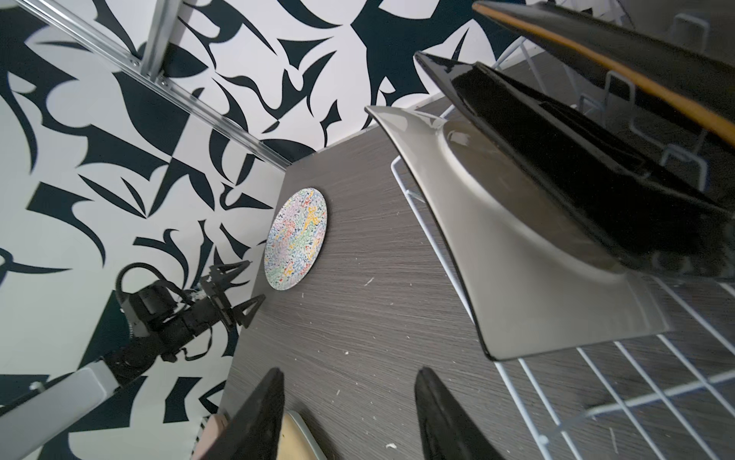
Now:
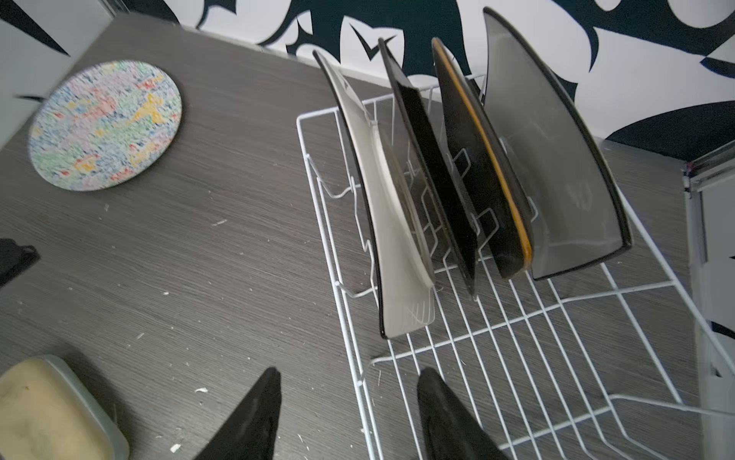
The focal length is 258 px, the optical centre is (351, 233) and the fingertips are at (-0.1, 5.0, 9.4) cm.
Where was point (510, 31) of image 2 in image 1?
out of view
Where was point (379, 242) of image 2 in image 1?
[453, 244]
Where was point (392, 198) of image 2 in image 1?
[468, 186]
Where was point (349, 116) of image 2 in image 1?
[403, 140]
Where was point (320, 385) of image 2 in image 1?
[517, 446]
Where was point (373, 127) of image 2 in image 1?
[437, 132]
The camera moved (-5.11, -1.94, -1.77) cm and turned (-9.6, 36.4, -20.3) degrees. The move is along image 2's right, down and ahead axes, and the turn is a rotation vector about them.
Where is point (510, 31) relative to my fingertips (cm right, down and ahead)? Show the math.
Same point in image 1: out of view, so can't triangulate
Depth by eye ~ 20.5 cm
Right of the camera ~ 12.8 cm
Down from the camera ~ -15.0 cm
Offset = (right, down, depth) - fingertips = (12.8, -15.0, 20.5) - (-0.1, 5.0, 9.4) = (12.9, -20.0, 11.1) cm
Between the fingers? no
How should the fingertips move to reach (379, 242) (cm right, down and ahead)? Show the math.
Same point in image 1: (453, 244)
Lens distortion: small
With the camera's turn undone = (453, 244) rotated by (9.6, -36.4, 20.3) degrees = (284, 205)
Shift in x = 284 - 379 = -95 px
Pixels from centre = 284 - 351 = -67 px
Depth = (focal length * move right - pixels from centre * move ahead) / shift = (258 * (-5.11) - (-67) * (-1.77)) / (-95) = (-1318.38 - 118.59) / (-95) = -1436.97 / (-95) = 15.1 cm
Right of the camera = (x - centre x) * depth / focal length = (379 - 351) * 15.1 / 258 = 1.6 cm
Down from the camera = (y - centre y) * depth / focal length = (242 - 233) * 15.1 / 258 = 0.5 cm
Offset = (right, down, depth) - fingertips = (1.6, 0.5, 15.1) - (-0.1, 5.0, 9.4) = (1.7, -4.5, 5.7) cm
Between the fingers? no
